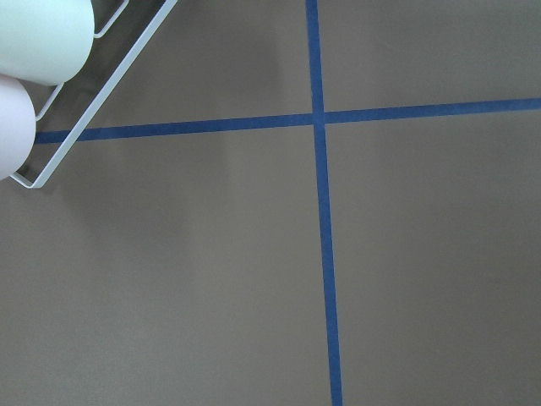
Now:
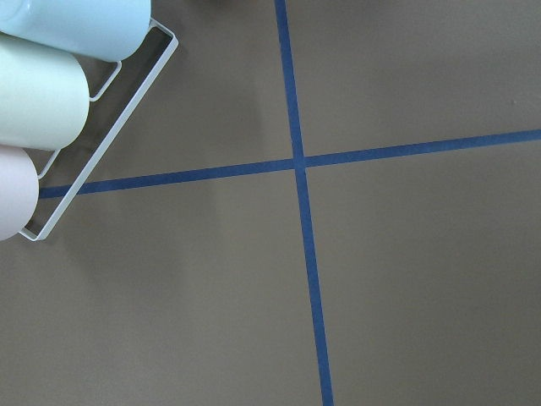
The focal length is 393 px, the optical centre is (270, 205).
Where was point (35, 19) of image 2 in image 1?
out of view
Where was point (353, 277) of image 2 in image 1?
[369, 243]
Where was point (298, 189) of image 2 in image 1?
[316, 146]
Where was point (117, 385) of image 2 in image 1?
[116, 344]
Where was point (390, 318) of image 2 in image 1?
[405, 287]
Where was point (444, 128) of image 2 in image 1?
[476, 89]
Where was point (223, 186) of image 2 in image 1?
[236, 140]
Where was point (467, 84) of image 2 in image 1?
[505, 41]
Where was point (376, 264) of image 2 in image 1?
[394, 230]
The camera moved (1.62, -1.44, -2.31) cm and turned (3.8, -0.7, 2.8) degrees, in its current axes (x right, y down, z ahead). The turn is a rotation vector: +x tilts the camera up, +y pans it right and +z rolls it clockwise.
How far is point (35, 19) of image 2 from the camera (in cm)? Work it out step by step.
Same point in image 1: out of view, so can't triangulate
Depth by eye ≈ 22.2 cm
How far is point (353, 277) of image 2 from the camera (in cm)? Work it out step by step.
Same point in image 1: (369, 243)
Lens distortion: small
With the camera's turn undone = (369, 243) rotated by (-3.8, 0.7, -2.8) degrees = (377, 265)
Disparity in x = 377 - 353 = 24 px
Pixels from centre = 377 - 270 = 107 px
Depth = (focal length · move right - pixels from centre · move ahead) / disparity = (393 · 1.62 - 107 · (-2.31)) / 24 = (636.66 - (-247.17)) / 24 = 883.83 / 24 = 36.8 cm
